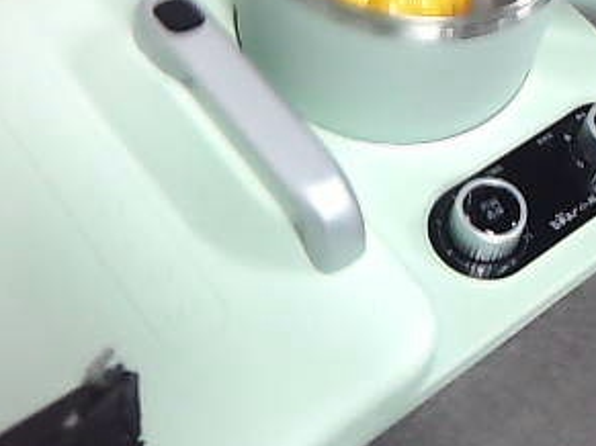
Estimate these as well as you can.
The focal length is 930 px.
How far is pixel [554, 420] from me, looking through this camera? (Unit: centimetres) 43.5 cm
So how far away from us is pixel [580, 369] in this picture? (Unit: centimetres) 44.7 cm
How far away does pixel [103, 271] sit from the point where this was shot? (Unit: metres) 0.370 m
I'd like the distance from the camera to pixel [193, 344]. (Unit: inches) 14.0 in
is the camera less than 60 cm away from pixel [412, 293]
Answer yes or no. yes
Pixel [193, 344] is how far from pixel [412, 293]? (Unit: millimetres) 85 mm
